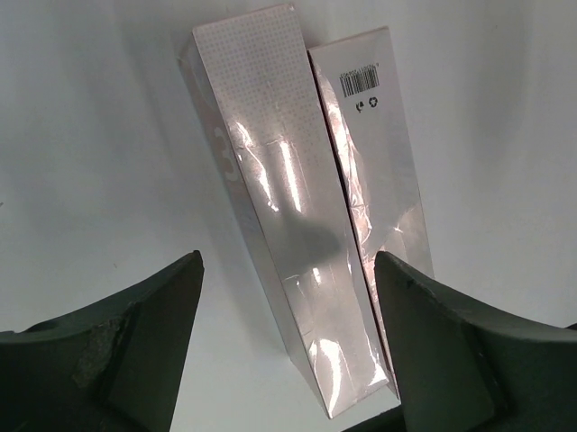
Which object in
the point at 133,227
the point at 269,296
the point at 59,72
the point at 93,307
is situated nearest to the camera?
the point at 93,307

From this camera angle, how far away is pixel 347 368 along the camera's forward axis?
0.18 meters

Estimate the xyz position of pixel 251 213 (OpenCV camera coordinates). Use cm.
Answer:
(-1.8, -0.2, 15.9)

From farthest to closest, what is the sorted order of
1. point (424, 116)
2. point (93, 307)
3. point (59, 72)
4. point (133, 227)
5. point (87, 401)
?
1. point (424, 116)
2. point (133, 227)
3. point (59, 72)
4. point (93, 307)
5. point (87, 401)

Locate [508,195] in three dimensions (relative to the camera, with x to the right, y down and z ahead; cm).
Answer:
(18.0, -1.9, 28.9)

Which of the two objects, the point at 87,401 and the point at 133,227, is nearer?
the point at 87,401

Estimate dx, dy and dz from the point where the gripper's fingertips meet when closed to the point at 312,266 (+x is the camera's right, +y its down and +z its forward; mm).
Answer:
(11, 4, 13)

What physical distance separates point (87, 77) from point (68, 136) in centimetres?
2.8

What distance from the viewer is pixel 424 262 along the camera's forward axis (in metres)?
0.19

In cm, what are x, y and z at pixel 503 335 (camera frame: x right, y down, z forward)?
(3.7, 2.1, 6.1)

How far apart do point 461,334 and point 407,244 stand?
0.370 feet

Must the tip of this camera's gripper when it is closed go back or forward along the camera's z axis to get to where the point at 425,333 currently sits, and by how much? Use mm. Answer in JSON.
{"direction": "back", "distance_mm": 56}

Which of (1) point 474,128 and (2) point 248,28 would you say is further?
(1) point 474,128

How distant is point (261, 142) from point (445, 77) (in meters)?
0.17

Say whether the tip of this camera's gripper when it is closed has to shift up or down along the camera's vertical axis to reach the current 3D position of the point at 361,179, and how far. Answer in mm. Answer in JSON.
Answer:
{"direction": "up", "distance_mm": 36}

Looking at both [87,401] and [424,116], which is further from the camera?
[424,116]

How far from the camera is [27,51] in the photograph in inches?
5.87

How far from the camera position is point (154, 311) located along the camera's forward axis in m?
0.10

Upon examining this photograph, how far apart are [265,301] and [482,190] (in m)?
0.19

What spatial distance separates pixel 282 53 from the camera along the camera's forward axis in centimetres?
13.5

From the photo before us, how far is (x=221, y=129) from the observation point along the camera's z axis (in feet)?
0.47

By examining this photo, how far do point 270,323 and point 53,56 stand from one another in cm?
18.4

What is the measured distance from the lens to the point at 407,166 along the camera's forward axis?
17.2cm

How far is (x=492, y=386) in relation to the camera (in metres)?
0.06

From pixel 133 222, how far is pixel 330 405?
14.1cm

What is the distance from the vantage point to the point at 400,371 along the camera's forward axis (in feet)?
0.38

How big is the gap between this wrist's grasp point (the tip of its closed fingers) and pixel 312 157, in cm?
4.5
